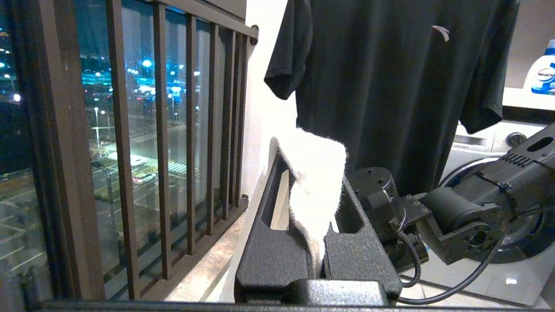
Looking through the camera, point [119, 17] is about 20.5 inches away.
The distance from the camera to point [178, 212] comes out to 35.6 inches.
Checking point [112, 44] against point [158, 22], the farther from the camera turns out to be point [158, 22].
Point [262, 32] lies at roughly 43.7 inches from the camera.
